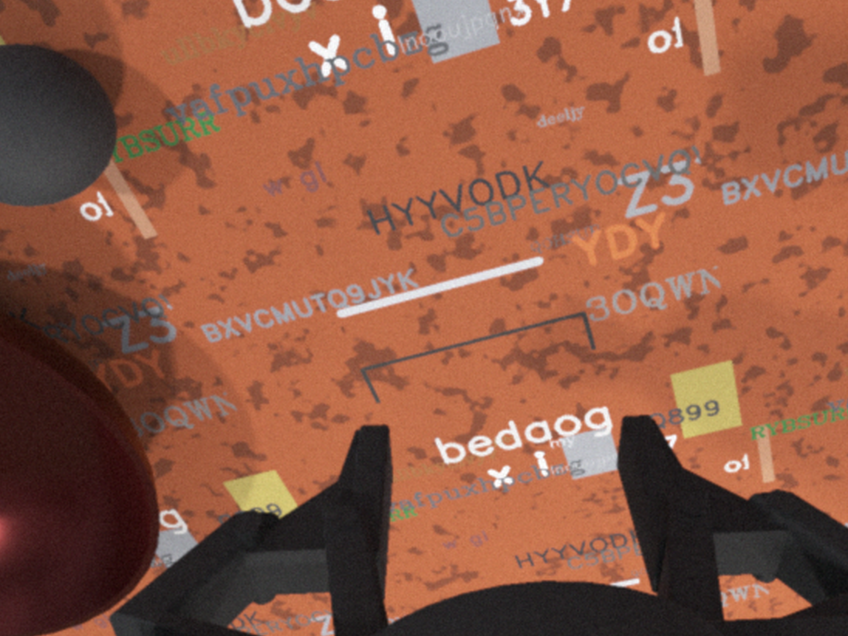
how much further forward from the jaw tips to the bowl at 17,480 Measured along the approach axis, the fingertips are short of the bowl at 17,480 by 10.7 centimetres.
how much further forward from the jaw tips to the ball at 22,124 Measured along the approach axis, the fingertips are short of the ball at 22,124 by 6.7 centimetres.
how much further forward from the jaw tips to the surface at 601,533 Measured along the approach axis, the fingertips are short of the surface at 601,533 by 10.9 centimetres.
